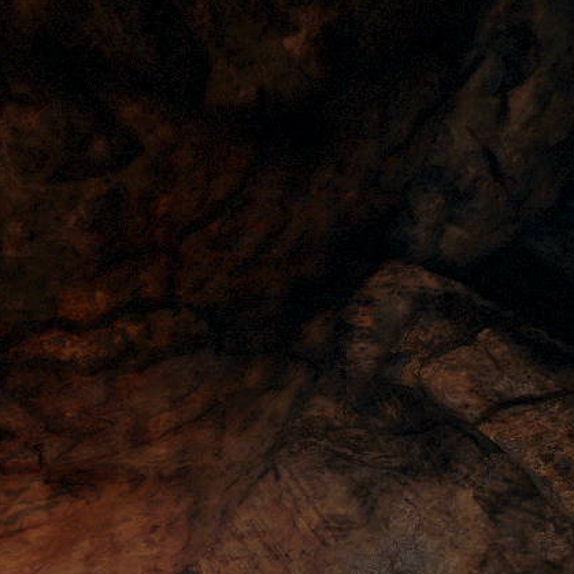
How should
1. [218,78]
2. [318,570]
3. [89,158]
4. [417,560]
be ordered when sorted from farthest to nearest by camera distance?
[318,570], [417,560], [218,78], [89,158]

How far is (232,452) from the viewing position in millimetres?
5427

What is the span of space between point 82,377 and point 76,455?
0.98 metres

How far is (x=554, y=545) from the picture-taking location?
4635 millimetres

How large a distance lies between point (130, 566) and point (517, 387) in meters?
5.71

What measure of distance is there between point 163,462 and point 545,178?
4.67m

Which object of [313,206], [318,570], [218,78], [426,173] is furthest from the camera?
[318,570]

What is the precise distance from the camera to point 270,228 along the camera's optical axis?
361 centimetres

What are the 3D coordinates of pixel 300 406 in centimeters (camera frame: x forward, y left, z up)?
(561, -17, -158)

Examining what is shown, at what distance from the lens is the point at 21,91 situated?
2293mm

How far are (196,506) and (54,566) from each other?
1.93 metres

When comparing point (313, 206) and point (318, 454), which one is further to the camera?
point (318, 454)

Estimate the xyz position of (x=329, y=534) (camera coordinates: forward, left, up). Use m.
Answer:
(6.25, -0.63, -3.75)

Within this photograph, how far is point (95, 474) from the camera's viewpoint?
4185 millimetres

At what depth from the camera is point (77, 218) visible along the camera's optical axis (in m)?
2.74

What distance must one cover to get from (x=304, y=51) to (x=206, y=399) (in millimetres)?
3010

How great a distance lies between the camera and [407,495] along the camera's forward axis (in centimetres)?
554

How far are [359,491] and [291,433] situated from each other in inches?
52.0

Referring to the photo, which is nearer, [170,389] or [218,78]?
[218,78]

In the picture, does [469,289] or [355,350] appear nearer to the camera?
[469,289]

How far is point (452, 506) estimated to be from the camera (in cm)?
519

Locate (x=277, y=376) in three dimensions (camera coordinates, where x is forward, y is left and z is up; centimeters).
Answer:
(501, 12, -106)

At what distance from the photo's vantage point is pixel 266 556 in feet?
21.2
